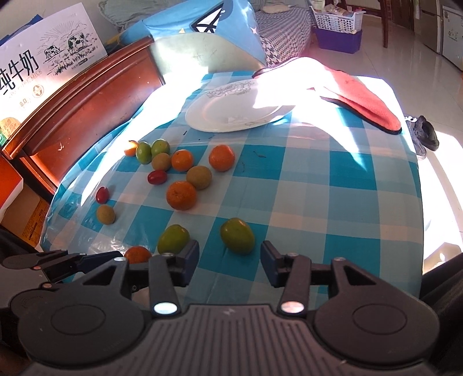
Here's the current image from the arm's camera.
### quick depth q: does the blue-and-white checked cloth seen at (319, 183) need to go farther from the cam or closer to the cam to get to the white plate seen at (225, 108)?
Farther.

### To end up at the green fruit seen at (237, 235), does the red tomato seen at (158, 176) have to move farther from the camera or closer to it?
Closer.

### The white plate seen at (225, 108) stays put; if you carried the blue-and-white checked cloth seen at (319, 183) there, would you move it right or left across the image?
Left.

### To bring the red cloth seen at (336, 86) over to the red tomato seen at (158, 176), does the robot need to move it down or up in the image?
Down.

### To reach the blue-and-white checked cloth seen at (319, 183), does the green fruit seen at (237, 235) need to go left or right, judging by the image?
Right.

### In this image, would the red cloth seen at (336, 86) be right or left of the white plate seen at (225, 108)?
Right.

